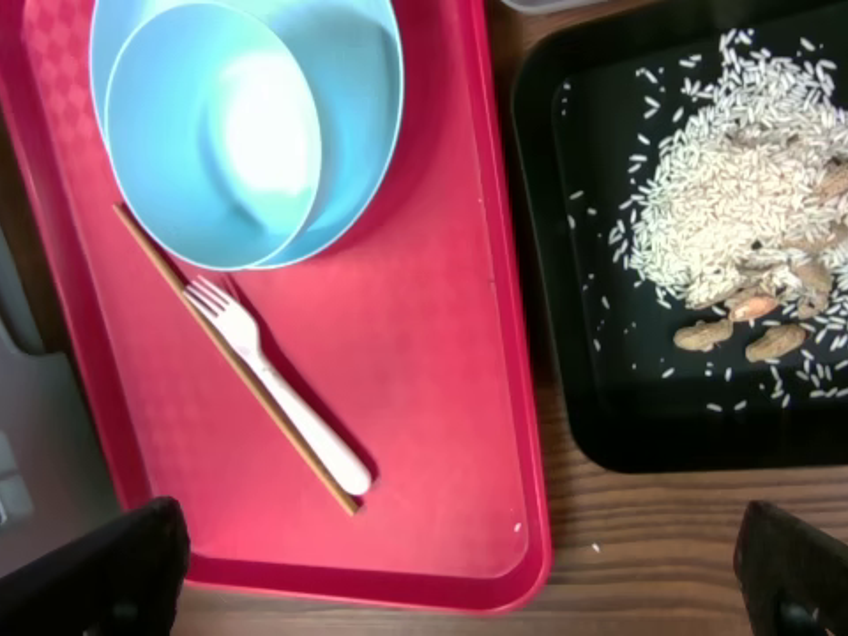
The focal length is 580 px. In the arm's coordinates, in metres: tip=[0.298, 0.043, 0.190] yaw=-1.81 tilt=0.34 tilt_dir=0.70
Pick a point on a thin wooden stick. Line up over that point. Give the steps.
Thin wooden stick: at (232, 359)
Going straight down, the gripper lands at: (571, 305)
Offset right in the image ≈ -0.201 m
Offset up in the image ≈ -0.049 m
Image right, in the arm's axes = (cos(yaw), sin(yaw)) = (cos(-1.81), sin(-1.81)) = (-0.237, -0.972)
Image up, in the arm's axes = (-sin(yaw), cos(yaw)) = (0.972, -0.237)
Move = offset right × image right + offset up × image up = -0.201 × (-0.237, -0.972) + (-0.049) × (0.972, -0.237) = (0.000, 0.207) m
Goal = tip + move = (0.298, 0.043) + (0.000, 0.207) = (0.298, 0.250) m
Distance to move = √(0.000² + 0.207²) = 0.207 m
Already lined up (within 0.02 m)? 0.207 ≥ 0.02, so no
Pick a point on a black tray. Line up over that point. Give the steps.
Black tray: at (645, 424)
Going straight down, the gripper lands at: (571, 305)
Offset right in the image ≈ 0.038 m
Offset up in the image ≈ -0.062 m
Image right, in the arm's axes = (cos(yaw), sin(yaw)) = (cos(-1.81), sin(-1.81)) = (-0.237, -0.972)
Image up, in the arm's axes = (-sin(yaw), cos(yaw)) = (0.972, -0.237)
Move = offset right × image right + offset up × image up = 0.038 × (-0.237, -0.972) + (-0.062) × (0.972, -0.237) = (-0.069, -0.022) m
Goal = tip + move = (0.298, 0.043) + (-0.069, -0.022) = (0.229, 0.021) m
Distance to move = √((-0.069)² + (-0.022)²) = 0.072 m
Already lined up (within 0.02 m)? 0.072 ≥ 0.02, so no
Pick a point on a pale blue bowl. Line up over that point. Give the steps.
Pale blue bowl: at (212, 129)
Going straight down, the gripper lands at: (571, 305)
Offset right in the image ≈ -0.199 m
Offset up in the image ≈ 0.083 m
Image right, in the arm's axes = (cos(yaw), sin(yaw)) = (cos(-1.81), sin(-1.81)) = (-0.237, -0.972)
Image up, in the arm's axes = (-sin(yaw), cos(yaw)) = (0.972, -0.237)
Move = offset right × image right + offset up × image up = -0.199 × (-0.237, -0.972) + 0.083 × (0.972, -0.237) = (0.128, 0.174) m
Goal = tip + move = (0.298, 0.043) + (0.128, 0.174) = (0.426, 0.217) m
Distance to move = √(0.128² + 0.174²) = 0.216 m
Already lined up (within 0.02 m)? 0.216 ≥ 0.02, so no
